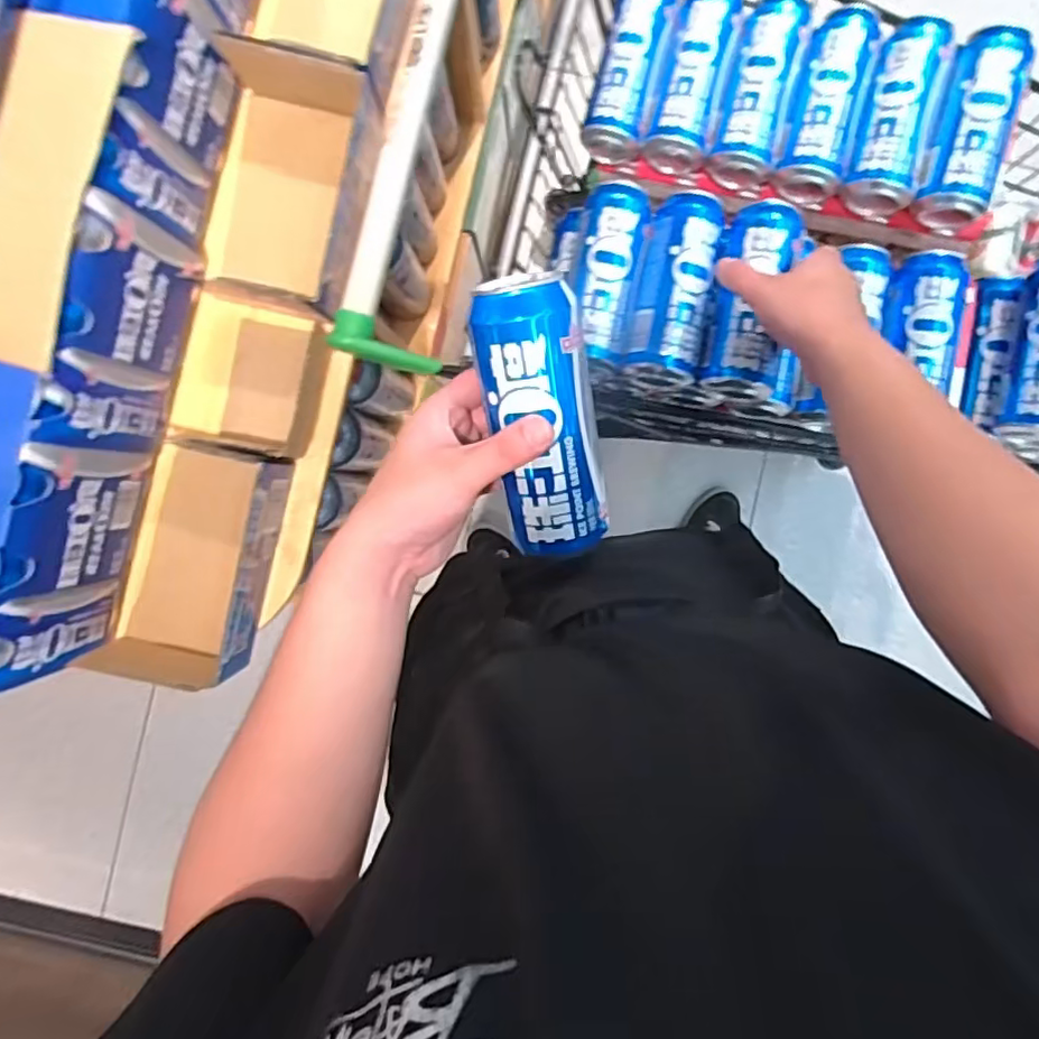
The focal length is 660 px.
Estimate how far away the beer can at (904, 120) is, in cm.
62.8
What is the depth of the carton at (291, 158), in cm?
64.2
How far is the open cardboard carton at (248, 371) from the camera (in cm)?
63.2
